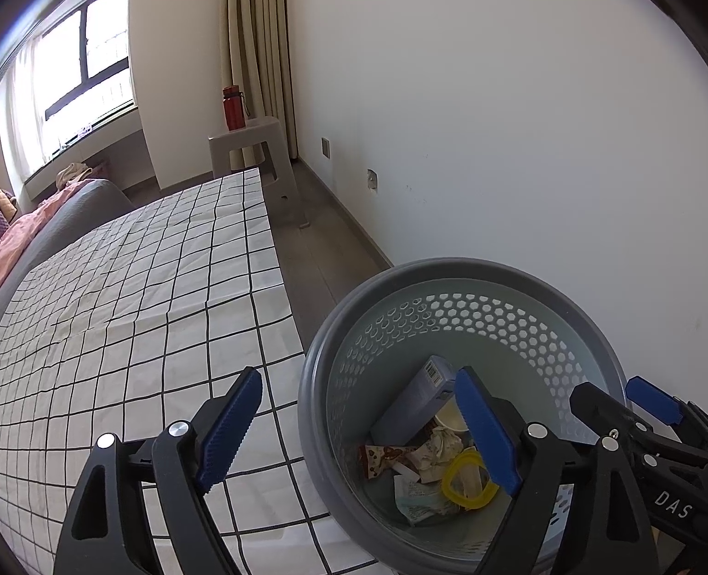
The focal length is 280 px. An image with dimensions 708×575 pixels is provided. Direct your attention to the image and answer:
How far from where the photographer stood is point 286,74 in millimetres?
1365

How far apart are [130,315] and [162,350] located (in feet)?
0.284

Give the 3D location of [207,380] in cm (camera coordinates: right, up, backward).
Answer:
(-11.4, -7.0, -19.0)

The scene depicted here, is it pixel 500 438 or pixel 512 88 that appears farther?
pixel 512 88

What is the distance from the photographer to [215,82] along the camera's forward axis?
4.290ft

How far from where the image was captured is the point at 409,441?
13.11 inches

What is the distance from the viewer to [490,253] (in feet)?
1.533

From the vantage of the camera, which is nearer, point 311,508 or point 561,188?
point 311,508

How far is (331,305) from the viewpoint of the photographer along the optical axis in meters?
0.845

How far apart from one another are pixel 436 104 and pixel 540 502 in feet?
1.977

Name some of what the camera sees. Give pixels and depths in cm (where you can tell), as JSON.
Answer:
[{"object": "red bottle", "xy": [233, 107], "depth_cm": 84.5}, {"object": "window", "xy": [82, 68]}, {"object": "grey stool", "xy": [246, 142], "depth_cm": 87.9}, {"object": "bed", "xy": [127, 312], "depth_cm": 24.5}]

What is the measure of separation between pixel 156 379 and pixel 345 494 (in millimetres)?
182

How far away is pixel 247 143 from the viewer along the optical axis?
0.884m

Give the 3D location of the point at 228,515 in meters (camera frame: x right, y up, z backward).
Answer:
(-0.078, -0.137, -0.116)

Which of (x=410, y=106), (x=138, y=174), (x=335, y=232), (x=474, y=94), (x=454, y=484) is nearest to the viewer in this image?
(x=454, y=484)

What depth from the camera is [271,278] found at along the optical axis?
0.271 m

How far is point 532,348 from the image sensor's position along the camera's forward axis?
254 millimetres

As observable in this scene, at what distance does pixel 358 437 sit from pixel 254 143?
0.991 meters
